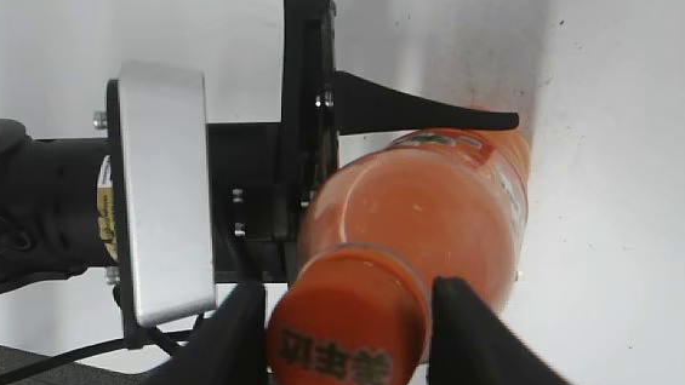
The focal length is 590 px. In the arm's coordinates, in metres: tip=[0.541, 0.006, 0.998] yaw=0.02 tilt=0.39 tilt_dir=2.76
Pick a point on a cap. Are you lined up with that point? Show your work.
Cap: at (348, 350)
Where the gripper would land: (351, 325)
Offset right in the image ~ 0.005 m
Offset up in the image ~ 0.003 m
Image right, in the arm's axes = (cos(yaw), sin(yaw)) = (cos(0.02), sin(0.02)) = (1.000, 0.020)
Image up, in the arm's axes = (-sin(yaw), cos(yaw)) = (-0.020, 1.000)
Move = offset right * image right + offset up * image up = 0.005 * (1.000, 0.020) + 0.003 * (-0.020, 1.000) = (0.005, 0.003) m
Goal = tip + move = (0.541, 0.006) + (0.005, 0.003) = (0.546, 0.009) m
Length of the move = sqrt(0.005**2 + 0.003**2) = 0.006 m
Lined up (within 0.02 m)? 0.006 < 0.02, so yes
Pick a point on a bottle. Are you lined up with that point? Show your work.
Bottle: at (439, 200)
Where the gripper would land: (351, 325)
Offset right in the image ~ 0.010 m
Offset up in the image ~ 0.019 m
Image right, in the arm's axes = (cos(yaw), sin(yaw)) = (cos(0.02), sin(0.02)) = (1.000, 0.020)
Image up, in the arm's axes = (-sin(yaw), cos(yaw)) = (-0.020, 1.000)
Move = offset right * image right + offset up * image up = 0.010 * (1.000, 0.020) + 0.019 * (-0.020, 1.000) = (0.010, 0.019) m
Goal = tip + move = (0.541, 0.006) + (0.010, 0.019) = (0.551, 0.025) m
Length of the move = sqrt(0.010**2 + 0.019**2) = 0.021 m
Lined up (within 0.02 m)? 0.021 >= 0.02, so no
